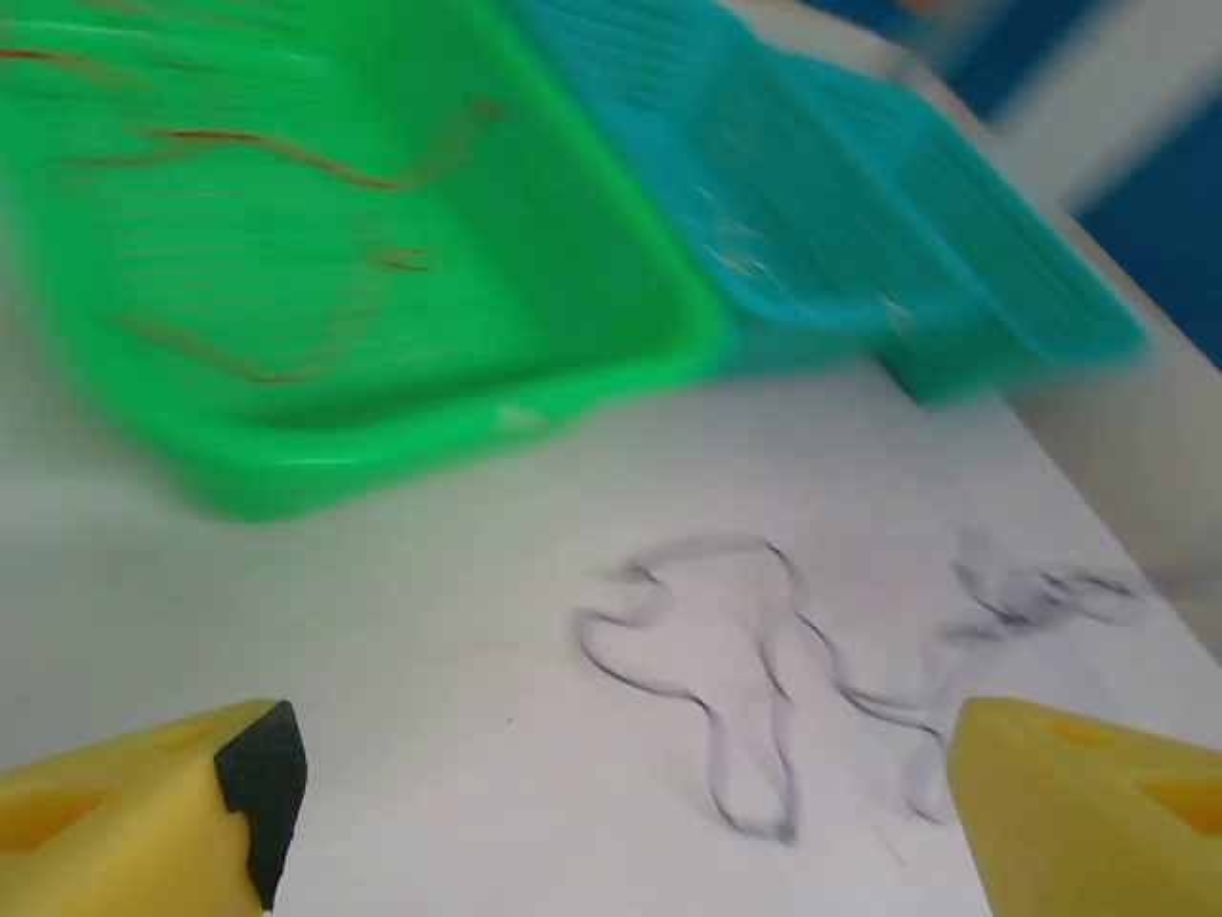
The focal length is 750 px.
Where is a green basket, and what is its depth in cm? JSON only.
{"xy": [312, 333], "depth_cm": 34.6}
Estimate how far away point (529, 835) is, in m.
0.268
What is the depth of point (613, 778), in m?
0.295
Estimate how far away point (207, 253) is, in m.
0.344
